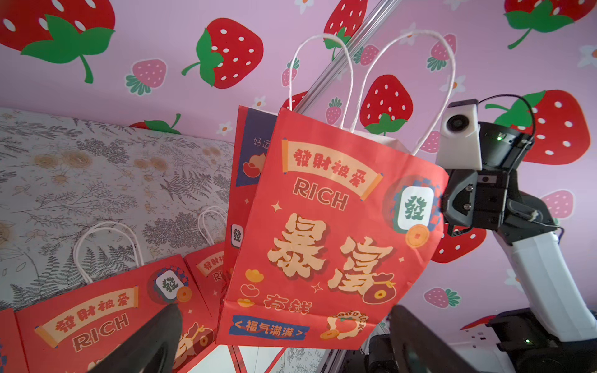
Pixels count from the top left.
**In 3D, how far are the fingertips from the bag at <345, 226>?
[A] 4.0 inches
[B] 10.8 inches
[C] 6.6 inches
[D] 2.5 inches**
A

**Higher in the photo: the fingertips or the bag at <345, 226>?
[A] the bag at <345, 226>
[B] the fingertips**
A

